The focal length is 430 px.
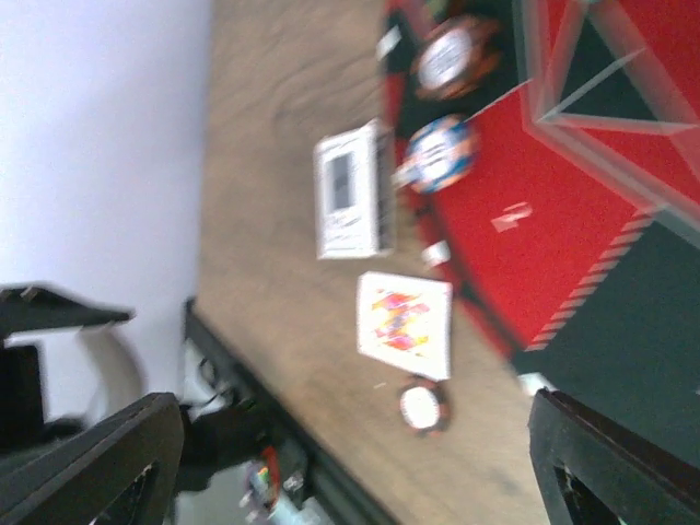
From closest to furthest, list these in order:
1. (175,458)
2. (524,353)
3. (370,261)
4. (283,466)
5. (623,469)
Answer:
1. (623,469)
2. (175,458)
3. (524,353)
4. (370,261)
5. (283,466)

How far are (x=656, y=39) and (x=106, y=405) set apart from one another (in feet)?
0.933

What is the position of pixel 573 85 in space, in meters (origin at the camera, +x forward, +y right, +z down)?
(0.198, 0.106, -0.083)

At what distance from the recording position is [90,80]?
54.4 cm

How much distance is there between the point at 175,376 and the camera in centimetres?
73.4

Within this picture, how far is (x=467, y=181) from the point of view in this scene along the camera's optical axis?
248 mm

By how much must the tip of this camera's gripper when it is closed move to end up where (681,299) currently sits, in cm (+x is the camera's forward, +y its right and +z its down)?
(7.4, 13.2, -2.0)

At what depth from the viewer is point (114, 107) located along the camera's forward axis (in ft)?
1.864

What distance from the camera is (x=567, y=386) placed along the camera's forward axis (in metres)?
0.207

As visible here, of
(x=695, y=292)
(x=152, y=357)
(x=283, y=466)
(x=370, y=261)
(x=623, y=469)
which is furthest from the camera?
(x=152, y=357)

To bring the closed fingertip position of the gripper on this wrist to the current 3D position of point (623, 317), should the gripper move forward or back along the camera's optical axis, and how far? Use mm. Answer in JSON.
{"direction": "forward", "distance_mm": 91}

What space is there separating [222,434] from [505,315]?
32.4 centimetres

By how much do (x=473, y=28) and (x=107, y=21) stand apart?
0.523m

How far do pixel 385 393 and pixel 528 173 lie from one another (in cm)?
18.6

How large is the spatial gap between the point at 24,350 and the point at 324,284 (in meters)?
0.214

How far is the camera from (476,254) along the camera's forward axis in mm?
245

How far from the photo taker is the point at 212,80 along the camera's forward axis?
56.6cm

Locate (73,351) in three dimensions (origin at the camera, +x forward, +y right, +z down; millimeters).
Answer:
(620, -402, 131)

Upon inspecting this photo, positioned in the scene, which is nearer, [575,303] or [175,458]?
[175,458]

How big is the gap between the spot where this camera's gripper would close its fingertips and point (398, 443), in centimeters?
23.7

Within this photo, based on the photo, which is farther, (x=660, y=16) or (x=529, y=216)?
(x=529, y=216)

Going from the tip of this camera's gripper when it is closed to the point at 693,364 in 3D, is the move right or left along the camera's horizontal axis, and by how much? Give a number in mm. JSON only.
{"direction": "right", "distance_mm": 135}

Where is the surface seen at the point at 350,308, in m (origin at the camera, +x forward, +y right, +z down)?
(0.346, 0.002, 0.038)

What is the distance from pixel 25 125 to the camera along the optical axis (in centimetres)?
51.7

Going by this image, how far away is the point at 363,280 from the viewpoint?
0.330 meters

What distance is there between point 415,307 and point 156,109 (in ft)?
1.669
